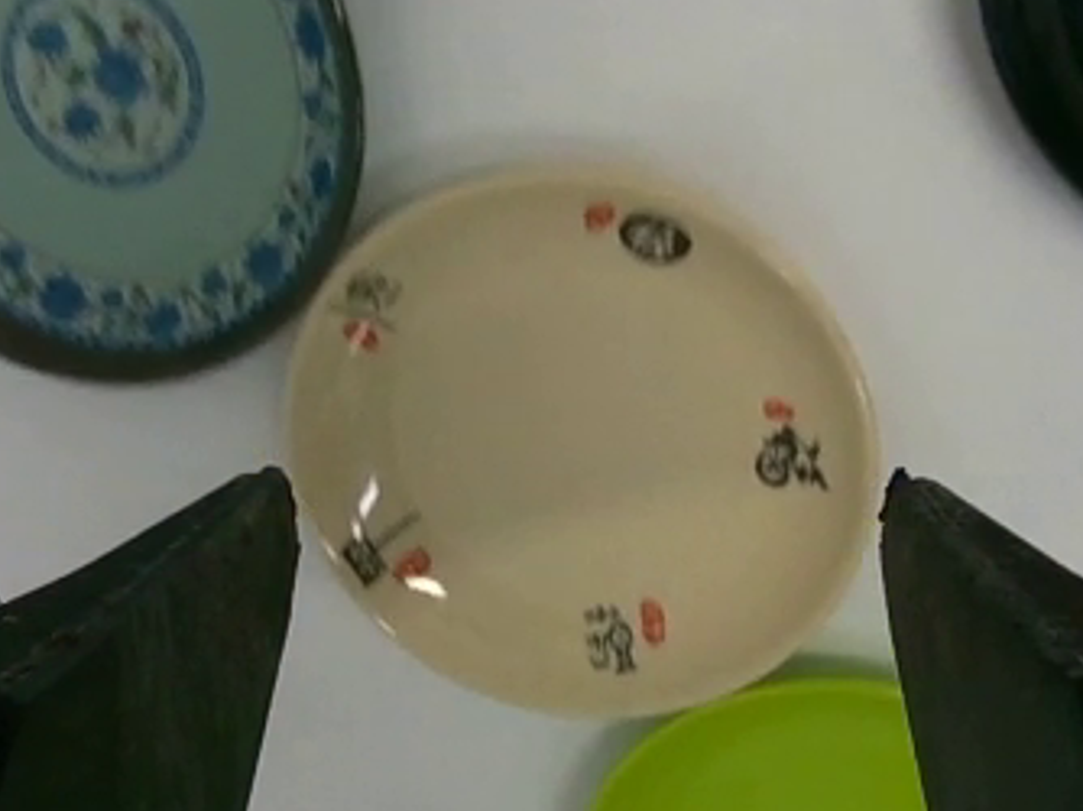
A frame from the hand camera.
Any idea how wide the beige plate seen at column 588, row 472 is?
around 5.9 inches
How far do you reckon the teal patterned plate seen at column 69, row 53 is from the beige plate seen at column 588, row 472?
around 6.6 inches
